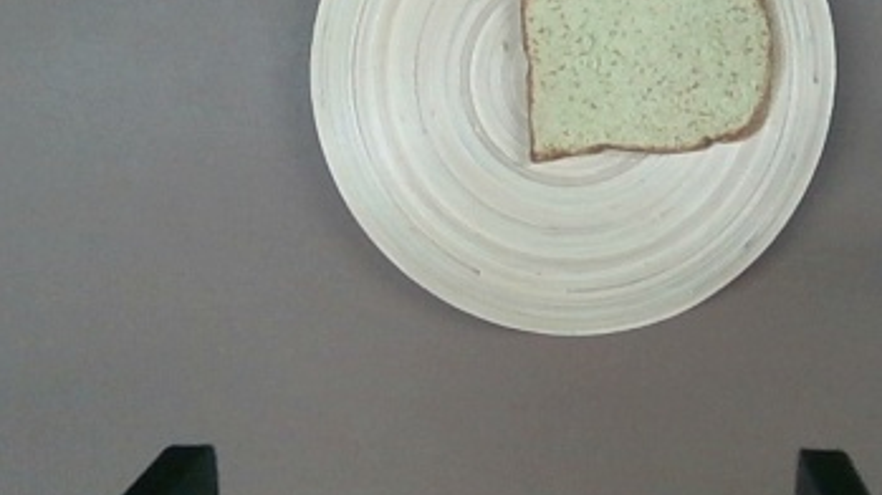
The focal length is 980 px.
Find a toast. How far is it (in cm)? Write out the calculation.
Position in the image: (648, 59)
Endpoints: (526, 62), (773, 48)
Apparent size = sqrt((773 - 526)^2 + (62 - 48)^2) = 247 px
True size: about 14.2 cm
Distance from the camera = focal length * true size / apparent size = 980 * 14.2 / 247 = 56.3 cm
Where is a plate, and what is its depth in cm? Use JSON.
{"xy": [435, 130], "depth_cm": 59.2}
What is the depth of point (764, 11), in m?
0.557
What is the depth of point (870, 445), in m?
0.617
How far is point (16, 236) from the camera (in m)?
0.623
